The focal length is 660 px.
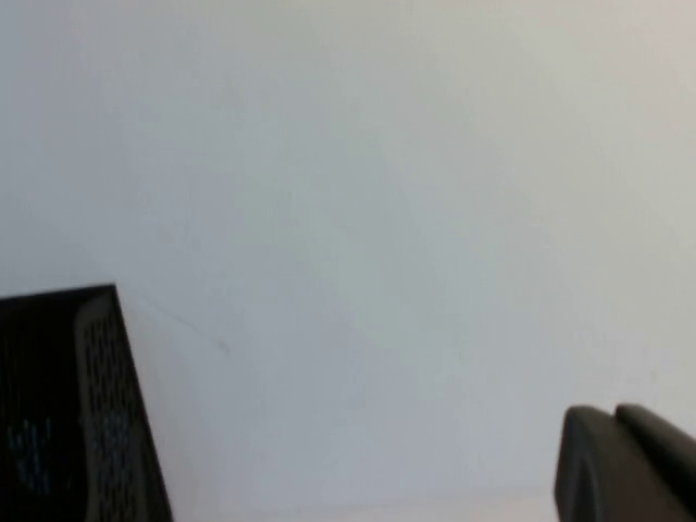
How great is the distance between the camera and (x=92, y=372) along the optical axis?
0.590m

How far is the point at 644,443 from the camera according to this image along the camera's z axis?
99 mm

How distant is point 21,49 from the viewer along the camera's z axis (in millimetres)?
570

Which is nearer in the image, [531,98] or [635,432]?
[635,432]

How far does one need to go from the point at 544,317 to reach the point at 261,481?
32.7cm

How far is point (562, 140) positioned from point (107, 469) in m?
0.488

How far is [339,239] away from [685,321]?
320 mm

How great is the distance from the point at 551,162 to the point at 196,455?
1.458 ft

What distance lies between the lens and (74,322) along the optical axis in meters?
0.581

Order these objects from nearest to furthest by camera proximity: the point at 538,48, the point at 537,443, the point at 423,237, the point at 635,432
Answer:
the point at 635,432
the point at 538,48
the point at 423,237
the point at 537,443

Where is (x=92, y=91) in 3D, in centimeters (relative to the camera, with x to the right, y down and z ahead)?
(-21.9, -15.8, 57.5)

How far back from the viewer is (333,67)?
21.93 inches

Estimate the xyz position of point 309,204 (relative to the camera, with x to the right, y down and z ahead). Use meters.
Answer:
(-0.033, -0.063, 0.589)

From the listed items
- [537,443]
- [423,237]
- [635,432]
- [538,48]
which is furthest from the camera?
[537,443]

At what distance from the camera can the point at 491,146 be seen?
566 mm

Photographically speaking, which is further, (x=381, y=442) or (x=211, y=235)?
(x=381, y=442)

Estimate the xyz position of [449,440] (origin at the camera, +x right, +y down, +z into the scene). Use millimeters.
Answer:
(102, 163, 651)

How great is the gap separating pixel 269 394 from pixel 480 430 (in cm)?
20.9

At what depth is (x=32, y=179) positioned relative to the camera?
0.601 metres

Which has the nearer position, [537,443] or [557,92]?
[557,92]

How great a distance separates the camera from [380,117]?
1.857 ft

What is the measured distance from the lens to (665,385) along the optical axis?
61.9 centimetres

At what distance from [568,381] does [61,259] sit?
1.598 feet
